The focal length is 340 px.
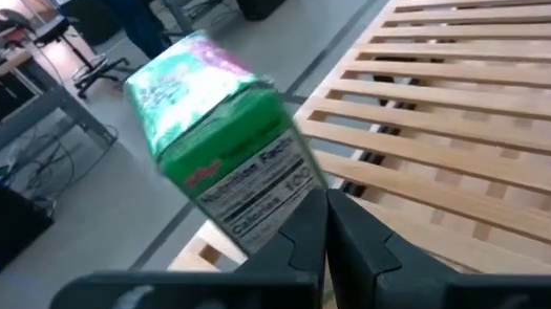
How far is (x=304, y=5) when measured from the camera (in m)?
3.12

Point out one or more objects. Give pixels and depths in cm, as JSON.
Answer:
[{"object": "green cereal box", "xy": [225, 164], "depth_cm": 10.2}]

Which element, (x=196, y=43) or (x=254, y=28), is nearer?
(x=196, y=43)

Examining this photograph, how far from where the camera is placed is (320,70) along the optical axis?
2.25m

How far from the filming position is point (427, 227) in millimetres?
173

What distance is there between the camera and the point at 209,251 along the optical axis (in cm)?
23.6

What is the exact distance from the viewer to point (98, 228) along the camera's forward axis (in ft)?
6.75

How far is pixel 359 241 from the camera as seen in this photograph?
69 millimetres

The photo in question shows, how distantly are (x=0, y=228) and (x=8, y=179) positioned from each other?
1.170 feet

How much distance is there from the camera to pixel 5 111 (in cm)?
253.4

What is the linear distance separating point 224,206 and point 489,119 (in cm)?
19.7

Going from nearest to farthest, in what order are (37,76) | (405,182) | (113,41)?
(405,182) → (37,76) → (113,41)

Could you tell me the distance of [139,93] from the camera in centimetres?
12.9

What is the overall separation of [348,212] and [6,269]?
2.73 meters

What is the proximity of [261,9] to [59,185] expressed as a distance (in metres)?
2.31

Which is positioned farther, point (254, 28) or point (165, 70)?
point (254, 28)

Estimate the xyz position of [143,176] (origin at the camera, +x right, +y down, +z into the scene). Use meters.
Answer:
(-0.849, 0.141, 2.251)

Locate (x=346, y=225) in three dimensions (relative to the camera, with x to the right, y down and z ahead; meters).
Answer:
(0.016, 0.016, 0.077)
